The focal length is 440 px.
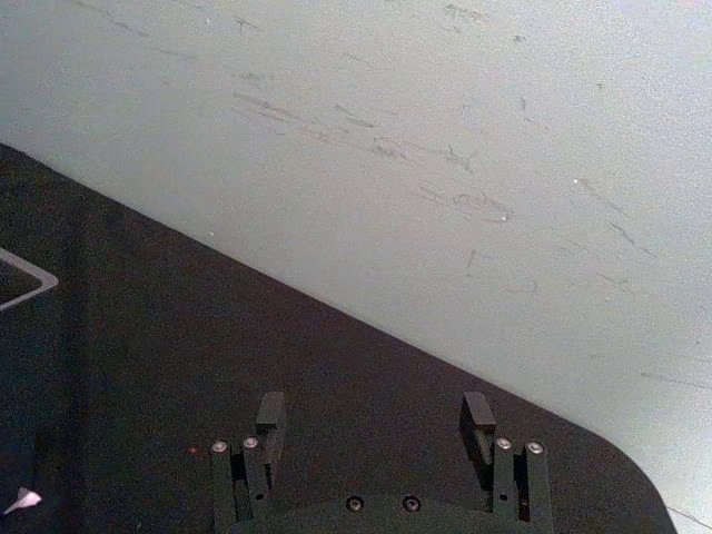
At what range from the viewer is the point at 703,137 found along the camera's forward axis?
1.056ft

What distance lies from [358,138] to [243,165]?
0.402 feet

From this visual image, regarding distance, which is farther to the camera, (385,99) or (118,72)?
(118,72)

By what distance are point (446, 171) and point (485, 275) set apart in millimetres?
103

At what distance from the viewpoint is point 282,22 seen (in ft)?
1.23

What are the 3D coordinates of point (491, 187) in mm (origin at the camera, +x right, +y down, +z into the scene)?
(119, -69, 378)

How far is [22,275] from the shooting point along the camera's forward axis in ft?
0.52

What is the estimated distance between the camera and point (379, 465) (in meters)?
0.31

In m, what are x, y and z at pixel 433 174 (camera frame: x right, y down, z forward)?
(0.071, -0.082, 0.387)

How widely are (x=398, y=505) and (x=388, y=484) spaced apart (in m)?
0.22

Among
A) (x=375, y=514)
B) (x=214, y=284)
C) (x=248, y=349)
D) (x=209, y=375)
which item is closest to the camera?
(x=375, y=514)

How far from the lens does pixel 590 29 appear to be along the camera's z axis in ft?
1.04

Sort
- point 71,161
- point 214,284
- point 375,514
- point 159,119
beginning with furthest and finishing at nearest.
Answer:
point 71,161 > point 159,119 > point 214,284 > point 375,514

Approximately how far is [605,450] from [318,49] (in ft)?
1.47

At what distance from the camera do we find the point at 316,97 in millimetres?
391

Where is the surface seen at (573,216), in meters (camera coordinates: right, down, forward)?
(0.186, -0.043, 0.367)

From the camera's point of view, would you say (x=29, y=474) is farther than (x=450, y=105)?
No

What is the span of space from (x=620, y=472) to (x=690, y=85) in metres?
0.33

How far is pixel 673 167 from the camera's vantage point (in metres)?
0.33

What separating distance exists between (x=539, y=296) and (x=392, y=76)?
23.5 centimetres

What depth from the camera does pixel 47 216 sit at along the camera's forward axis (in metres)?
0.41

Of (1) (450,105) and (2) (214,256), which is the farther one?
(2) (214,256)

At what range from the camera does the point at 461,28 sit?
0.34m
